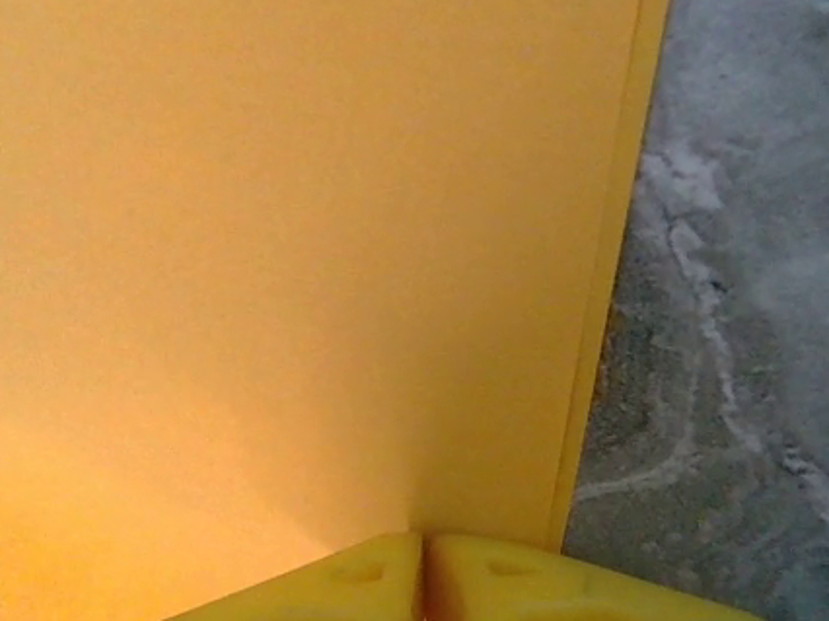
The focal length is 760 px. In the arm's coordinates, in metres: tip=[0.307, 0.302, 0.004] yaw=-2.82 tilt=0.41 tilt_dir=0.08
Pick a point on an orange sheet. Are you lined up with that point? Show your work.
Orange sheet: pixel (269, 94)
Spot straight below the gripper: (450, 563)
Offset right in the image: about -0.016 m
Offset up in the image: about 0.056 m
Image right, in the arm's axes = (cos(yaw), sin(yaw)) = (cos(-2.82), sin(-2.82)) = (-0.949, -0.316)
Image up, in the arm's axes = (-sin(yaw), cos(yaw)) = (0.316, -0.949)
Move = offset right * image right + offset up * image up = -0.016 * (-0.949, -0.316) + 0.056 * (0.316, -0.949) = (0.033, -0.048) m
Goal = tip + move = (0.307, 0.302) + (0.033, -0.048) = (0.340, 0.254) m
Length of the move = sqrt(0.033^2 + (-0.048)^2) = 0.058 m
Lined up (within 0.02 m)? 0.058 >= 0.02, so no
